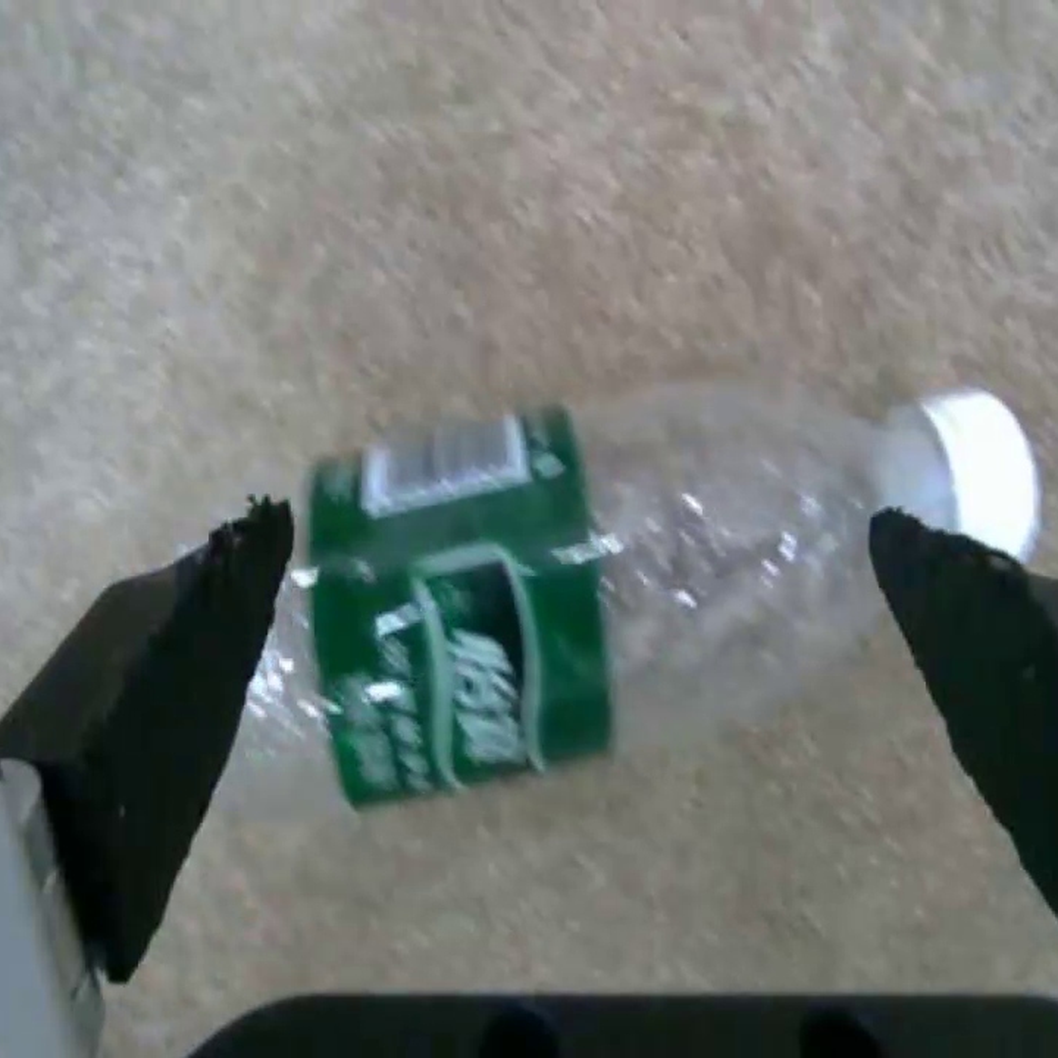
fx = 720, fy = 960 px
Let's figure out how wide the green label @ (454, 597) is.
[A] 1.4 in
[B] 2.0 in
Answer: B
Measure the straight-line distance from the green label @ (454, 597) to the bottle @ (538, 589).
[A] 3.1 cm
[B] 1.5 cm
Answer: B
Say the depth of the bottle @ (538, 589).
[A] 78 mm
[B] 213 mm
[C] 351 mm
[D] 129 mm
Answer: D
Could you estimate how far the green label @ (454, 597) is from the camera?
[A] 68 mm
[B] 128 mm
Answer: B
